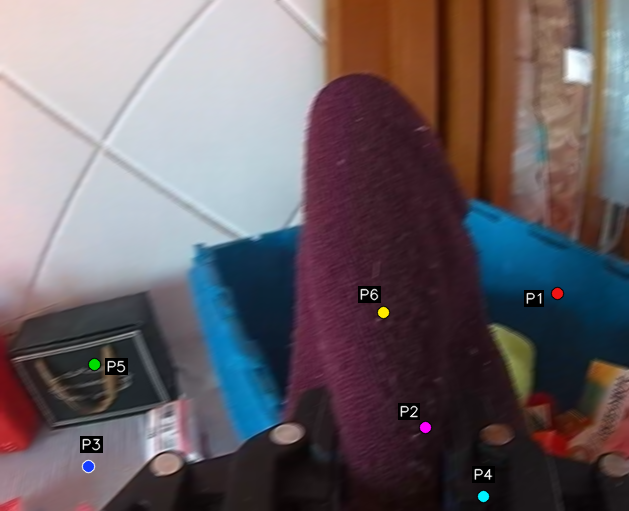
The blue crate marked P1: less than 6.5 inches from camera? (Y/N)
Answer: N
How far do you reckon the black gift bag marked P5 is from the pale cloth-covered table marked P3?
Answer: Approx. 6.8 inches
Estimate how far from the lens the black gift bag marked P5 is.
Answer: Approx. 21.3 inches
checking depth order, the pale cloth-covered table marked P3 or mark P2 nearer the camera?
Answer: Mark P2
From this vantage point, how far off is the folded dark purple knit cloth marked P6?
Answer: Approx. 3.2 inches
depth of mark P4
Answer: Approx. 2.3 inches
